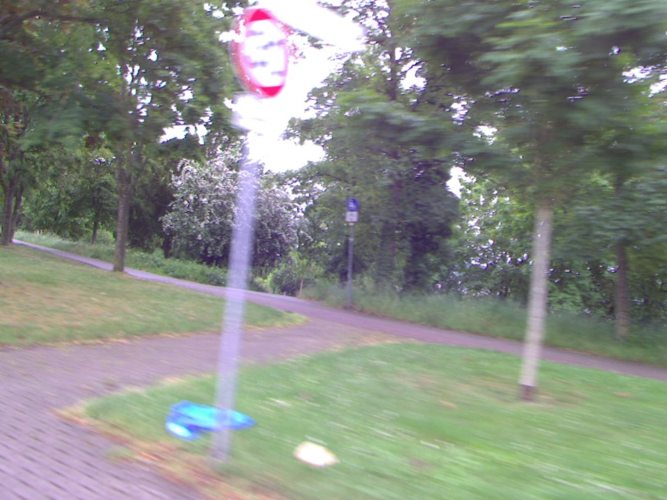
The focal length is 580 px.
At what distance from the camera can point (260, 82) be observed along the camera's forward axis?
152 inches

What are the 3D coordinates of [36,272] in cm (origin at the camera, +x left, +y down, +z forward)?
(740, 53, 1461)

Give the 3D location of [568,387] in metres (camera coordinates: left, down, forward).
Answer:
(-3.17, 1.78, 7.78)

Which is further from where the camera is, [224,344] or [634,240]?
[634,240]

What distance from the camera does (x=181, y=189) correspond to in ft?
94.8

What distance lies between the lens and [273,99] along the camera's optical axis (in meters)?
4.00

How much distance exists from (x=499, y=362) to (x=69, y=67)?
7.74 meters

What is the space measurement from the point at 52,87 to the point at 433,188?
11.8 metres

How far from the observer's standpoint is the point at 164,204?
3203 cm

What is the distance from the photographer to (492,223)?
34.7 metres

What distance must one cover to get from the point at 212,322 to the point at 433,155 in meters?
5.54

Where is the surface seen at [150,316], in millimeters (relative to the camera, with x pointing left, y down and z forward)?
(3260, 1138, 10404)

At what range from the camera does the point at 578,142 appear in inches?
232

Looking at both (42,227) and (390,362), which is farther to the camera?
(42,227)

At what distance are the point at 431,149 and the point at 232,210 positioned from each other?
21.8m

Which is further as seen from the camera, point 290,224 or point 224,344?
point 290,224

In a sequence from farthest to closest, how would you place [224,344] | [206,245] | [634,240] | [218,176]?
[218,176], [206,245], [634,240], [224,344]

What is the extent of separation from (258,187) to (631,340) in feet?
64.9

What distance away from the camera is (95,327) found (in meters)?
8.51

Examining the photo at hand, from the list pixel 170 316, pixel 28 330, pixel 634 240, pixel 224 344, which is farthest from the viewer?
pixel 634 240

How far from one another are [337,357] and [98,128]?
17.3ft

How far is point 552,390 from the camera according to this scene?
7.30 meters

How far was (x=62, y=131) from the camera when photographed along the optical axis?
8635 millimetres
